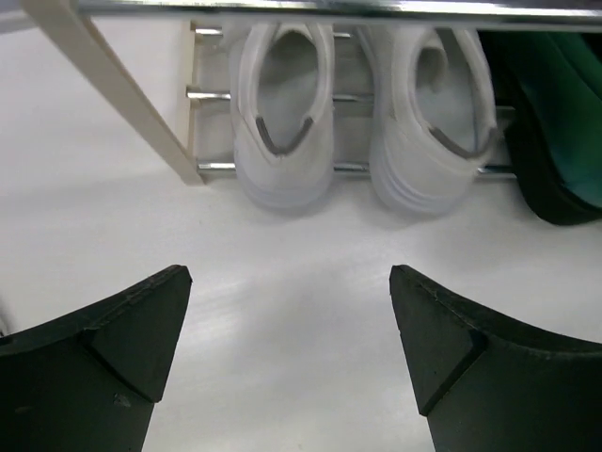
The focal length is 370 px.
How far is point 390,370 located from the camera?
0.282m

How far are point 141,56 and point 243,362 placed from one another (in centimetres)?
27.4

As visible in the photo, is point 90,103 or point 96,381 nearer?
point 96,381

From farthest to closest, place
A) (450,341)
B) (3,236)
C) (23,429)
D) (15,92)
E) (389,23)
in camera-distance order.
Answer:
(15,92) → (3,236) → (389,23) → (450,341) → (23,429)

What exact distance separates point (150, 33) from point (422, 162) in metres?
0.272

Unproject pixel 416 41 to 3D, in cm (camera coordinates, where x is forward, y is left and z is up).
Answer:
(21.2, -6.5, 11.0)

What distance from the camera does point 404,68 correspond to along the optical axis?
8.41 inches

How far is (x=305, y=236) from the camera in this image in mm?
297

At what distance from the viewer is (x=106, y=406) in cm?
8.8

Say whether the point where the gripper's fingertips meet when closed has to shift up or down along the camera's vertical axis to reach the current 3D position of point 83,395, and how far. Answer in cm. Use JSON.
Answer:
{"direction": "down", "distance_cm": 1.9}

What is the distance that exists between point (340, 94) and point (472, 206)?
147mm

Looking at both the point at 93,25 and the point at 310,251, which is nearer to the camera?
the point at 93,25

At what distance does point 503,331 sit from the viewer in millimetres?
78

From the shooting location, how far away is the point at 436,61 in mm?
231

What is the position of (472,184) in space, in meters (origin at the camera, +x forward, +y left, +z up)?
(0.312, -0.144, 0.040)

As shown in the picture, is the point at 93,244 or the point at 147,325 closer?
the point at 147,325

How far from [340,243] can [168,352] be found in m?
0.189

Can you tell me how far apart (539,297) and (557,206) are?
0.084 m

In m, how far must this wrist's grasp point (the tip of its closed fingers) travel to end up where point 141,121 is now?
0.118

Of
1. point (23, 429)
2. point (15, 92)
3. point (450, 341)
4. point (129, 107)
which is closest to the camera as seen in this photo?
point (23, 429)

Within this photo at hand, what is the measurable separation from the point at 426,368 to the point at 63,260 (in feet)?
0.942

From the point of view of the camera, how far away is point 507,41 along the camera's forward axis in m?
0.266

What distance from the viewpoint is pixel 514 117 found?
0.278 m

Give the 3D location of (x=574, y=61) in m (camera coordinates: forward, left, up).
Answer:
(0.219, -0.163, 0.102)

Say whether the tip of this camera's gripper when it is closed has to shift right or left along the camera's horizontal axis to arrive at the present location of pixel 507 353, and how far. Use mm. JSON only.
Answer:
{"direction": "right", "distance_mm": 43}

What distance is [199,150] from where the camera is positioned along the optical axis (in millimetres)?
307

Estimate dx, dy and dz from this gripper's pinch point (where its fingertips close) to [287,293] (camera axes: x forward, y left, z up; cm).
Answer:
(14.0, 0.7, -3.2)
